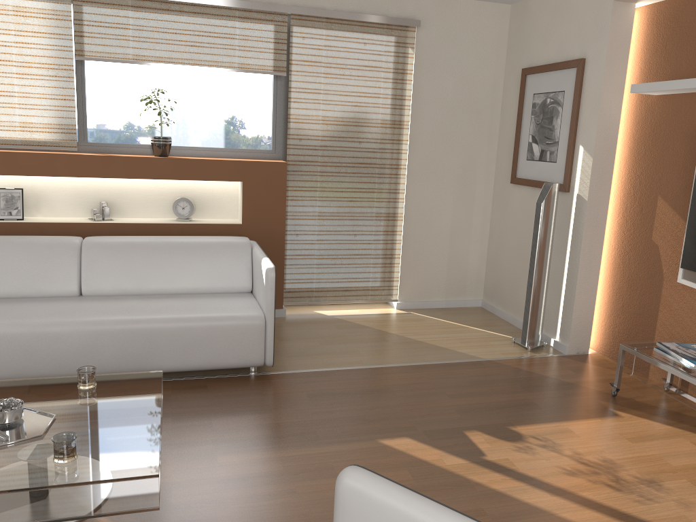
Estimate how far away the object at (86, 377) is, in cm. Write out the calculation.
Edges: (86, 365), (86, 389)
Physical size: about 10.3 cm
Apparent size = 389 - 365 = 24 px
Focal length: about 600 px
Depth = focal length * physical size / apparent size = 600 * 10.3 / 24 = 257.5 cm
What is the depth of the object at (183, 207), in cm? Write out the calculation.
Edges: (183, 197), (183, 220)
Physical size: about 17.4 cm
Apparent size = 220 - 197 = 23 px
Depth = focal length * physical size / apparent size = 600 * 17.4 / 23 = 453.9 cm
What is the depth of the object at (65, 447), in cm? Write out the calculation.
Edges: (64, 431), (64, 463)
Physical size: about 10.5 cm
Apparent size = 463 - 431 = 32 px
Depth = focal length * physical size / apparent size = 600 * 10.5 / 32 = 196.9 cm
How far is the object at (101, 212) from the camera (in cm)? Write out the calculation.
Edges: (90, 219), (112, 219)
Physical size: about 15.8 cm
Apparent size = 112 - 90 = 22 px
Depth = focal length * physical size / apparent size = 600 * 15.8 / 22 = 430.9 cm
